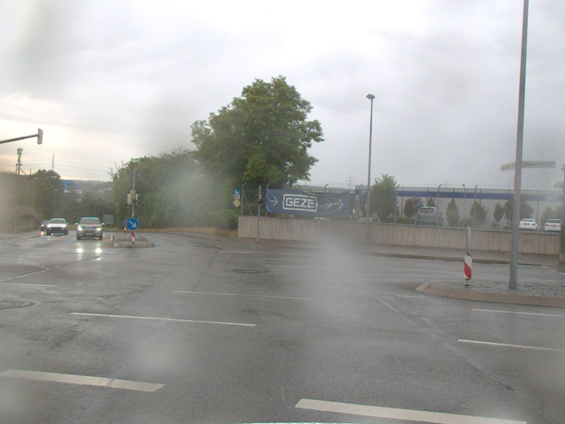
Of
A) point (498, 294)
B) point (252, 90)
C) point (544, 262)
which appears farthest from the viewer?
point (252, 90)

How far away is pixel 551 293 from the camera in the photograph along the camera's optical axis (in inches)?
462

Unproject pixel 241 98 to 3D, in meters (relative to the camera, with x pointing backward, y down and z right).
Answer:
(-46.95, -8.82, -3.37)

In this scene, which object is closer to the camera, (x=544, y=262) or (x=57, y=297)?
(x=57, y=297)

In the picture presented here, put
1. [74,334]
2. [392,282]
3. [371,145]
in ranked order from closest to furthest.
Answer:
[74,334], [392,282], [371,145]

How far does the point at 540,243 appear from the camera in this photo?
26938mm

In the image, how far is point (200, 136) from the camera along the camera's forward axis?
169 feet

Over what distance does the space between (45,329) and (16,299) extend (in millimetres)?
3370

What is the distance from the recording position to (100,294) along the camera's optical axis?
1134cm

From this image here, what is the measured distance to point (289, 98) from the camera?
1628 inches

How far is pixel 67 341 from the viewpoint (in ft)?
23.2

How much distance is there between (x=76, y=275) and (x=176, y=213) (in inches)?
2285

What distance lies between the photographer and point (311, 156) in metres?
42.0

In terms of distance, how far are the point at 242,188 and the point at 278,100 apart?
7.41 metres

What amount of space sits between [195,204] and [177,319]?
55.5 meters

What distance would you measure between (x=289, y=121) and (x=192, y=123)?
43.0 feet

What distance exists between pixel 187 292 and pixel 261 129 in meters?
30.7

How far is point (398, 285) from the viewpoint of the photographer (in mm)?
13376

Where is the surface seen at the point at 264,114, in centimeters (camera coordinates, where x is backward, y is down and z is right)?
(-4060, -652, -128)

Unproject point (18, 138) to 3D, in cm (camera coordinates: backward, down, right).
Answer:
(-3489, -427, -1609)

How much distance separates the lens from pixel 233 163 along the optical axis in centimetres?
4460

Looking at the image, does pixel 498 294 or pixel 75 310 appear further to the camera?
pixel 498 294

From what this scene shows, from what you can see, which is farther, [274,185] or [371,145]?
[274,185]
